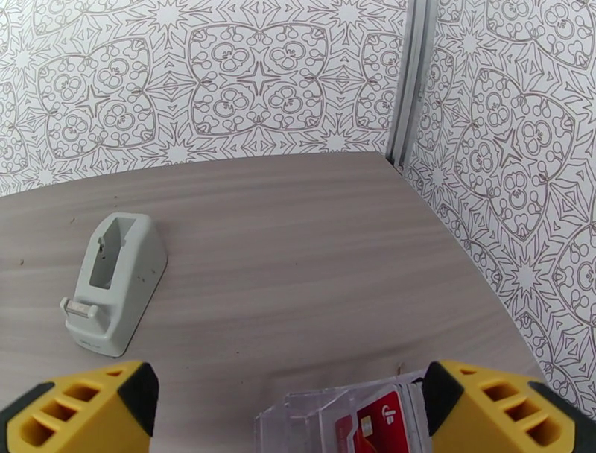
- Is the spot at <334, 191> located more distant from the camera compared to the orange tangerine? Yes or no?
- I can't see the orange tangerine here.
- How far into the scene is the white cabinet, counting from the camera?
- The camera can't see the white cabinet from here.
